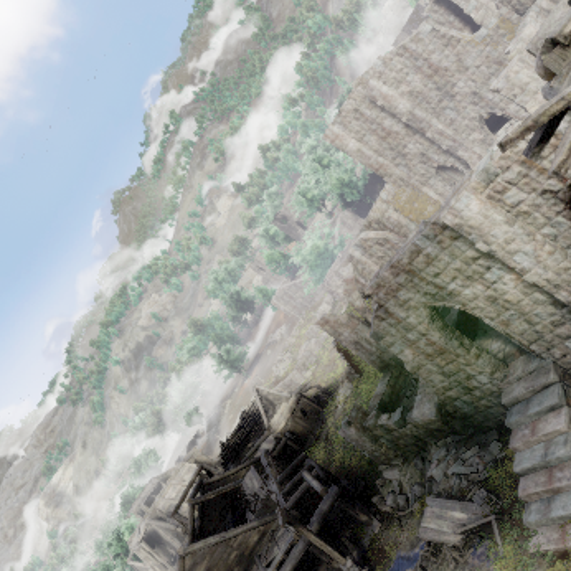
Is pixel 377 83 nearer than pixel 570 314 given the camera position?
No

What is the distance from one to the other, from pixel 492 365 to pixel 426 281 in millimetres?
4345

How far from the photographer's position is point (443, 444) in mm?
24244

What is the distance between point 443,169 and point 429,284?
2201 centimetres

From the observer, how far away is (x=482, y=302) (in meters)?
18.7

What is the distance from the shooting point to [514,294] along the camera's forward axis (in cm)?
1794

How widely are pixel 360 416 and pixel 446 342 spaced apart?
8.39 meters

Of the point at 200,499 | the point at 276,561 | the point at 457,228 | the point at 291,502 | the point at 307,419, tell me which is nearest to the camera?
the point at 457,228

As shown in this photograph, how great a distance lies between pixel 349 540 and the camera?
2705 centimetres

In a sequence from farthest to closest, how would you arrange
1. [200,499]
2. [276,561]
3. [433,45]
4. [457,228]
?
[200,499], [433,45], [276,561], [457,228]

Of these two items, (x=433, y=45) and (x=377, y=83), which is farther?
(x=377, y=83)

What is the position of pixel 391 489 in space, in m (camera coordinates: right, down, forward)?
(4.88, 9.32, 26.93)

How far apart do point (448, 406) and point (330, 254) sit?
167ft

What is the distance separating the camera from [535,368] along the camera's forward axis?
19.6 meters

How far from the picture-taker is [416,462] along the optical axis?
84.4 feet

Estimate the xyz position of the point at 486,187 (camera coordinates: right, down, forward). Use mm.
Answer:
(5794, -2973, 15709)

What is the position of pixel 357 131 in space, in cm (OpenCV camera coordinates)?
(531, -1170, 3881)

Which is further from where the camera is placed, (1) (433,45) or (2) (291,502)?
(1) (433,45)

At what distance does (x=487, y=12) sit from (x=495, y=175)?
1128 inches

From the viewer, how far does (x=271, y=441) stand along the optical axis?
4970 cm

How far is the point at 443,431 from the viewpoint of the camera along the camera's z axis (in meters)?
23.7

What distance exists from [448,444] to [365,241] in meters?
12.8

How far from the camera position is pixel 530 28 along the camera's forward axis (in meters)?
24.9
